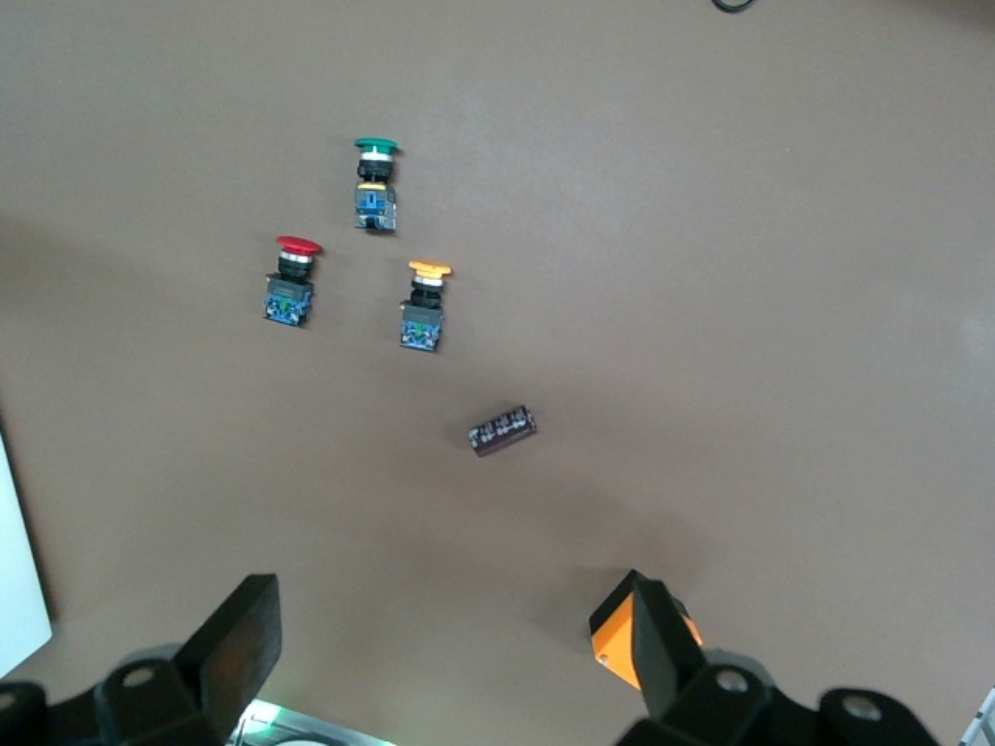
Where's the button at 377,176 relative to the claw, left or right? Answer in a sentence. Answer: With respect to the fingers, the button at 377,176 is located on the left.
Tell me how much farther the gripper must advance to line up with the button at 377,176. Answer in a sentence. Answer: Counting only the direction the gripper points, the button at 377,176 is ahead of the jaw tips by 0.390 m.
